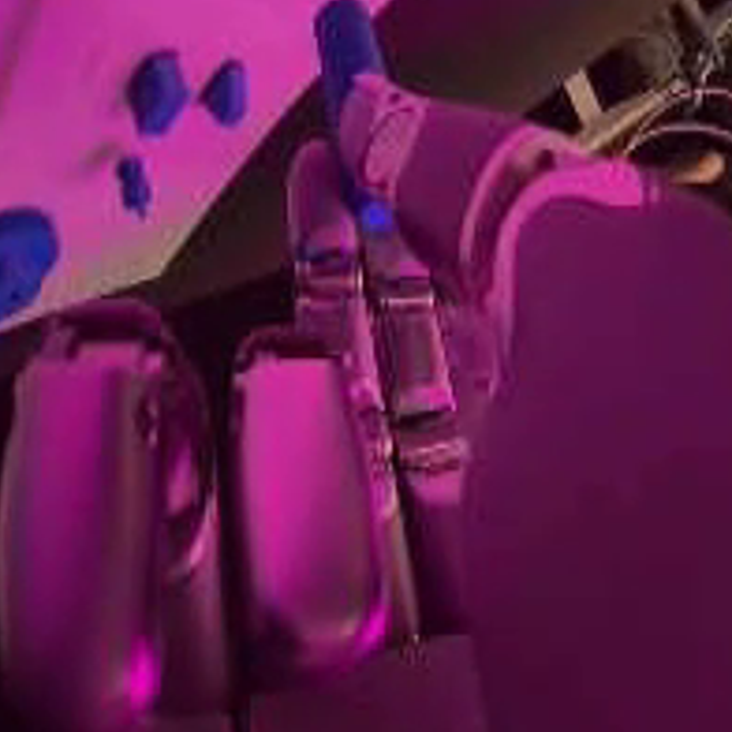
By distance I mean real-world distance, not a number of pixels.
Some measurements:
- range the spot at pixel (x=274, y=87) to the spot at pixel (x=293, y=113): 4.3 centimeters
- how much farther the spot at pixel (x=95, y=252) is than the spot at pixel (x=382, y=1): 5.3 centimeters
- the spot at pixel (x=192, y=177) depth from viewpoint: 29.4 centimeters
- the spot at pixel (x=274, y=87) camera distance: 25.7 centimeters
